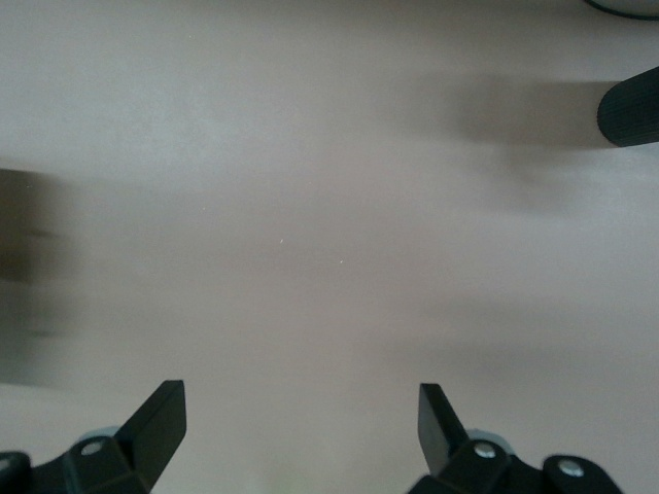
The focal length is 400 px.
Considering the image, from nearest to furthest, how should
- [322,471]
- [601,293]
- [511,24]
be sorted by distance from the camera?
[511,24] < [601,293] < [322,471]

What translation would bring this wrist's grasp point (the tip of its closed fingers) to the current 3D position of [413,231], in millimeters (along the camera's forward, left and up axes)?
(454, -137, 87)

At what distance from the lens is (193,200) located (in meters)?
0.620

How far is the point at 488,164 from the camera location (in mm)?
600

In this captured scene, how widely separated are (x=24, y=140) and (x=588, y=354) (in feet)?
3.135

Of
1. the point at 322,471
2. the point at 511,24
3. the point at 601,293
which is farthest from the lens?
the point at 322,471

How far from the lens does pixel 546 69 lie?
1.899ft

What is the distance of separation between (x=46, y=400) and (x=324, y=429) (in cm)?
47.8

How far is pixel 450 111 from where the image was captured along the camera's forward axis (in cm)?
59.1

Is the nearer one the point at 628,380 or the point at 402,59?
the point at 402,59

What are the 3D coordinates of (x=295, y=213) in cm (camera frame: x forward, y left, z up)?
(61.9, 5.7, 5.4)

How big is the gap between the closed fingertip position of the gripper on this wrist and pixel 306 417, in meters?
0.552

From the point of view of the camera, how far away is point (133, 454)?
0.116 m

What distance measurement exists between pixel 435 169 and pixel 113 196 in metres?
0.501

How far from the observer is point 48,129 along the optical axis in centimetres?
61.0

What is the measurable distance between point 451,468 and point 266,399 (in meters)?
0.613

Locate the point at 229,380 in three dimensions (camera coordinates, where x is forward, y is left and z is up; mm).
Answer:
(661, 171, -219)

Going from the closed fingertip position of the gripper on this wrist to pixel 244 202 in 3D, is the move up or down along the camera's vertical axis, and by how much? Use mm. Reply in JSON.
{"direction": "up", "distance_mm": 132}

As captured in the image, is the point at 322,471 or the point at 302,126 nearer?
the point at 302,126

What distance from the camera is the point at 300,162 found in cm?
60.7

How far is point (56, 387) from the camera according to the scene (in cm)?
67.1

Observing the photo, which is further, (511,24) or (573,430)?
(573,430)

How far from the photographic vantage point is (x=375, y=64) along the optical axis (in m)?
0.584

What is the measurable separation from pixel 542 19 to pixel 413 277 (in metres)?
0.420

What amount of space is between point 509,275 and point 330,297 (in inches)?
11.18

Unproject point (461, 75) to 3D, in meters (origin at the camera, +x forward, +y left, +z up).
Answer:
(0.583, -0.191, 0.255)

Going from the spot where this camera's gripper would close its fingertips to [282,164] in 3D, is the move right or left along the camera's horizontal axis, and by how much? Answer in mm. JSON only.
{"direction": "left", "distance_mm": 65}
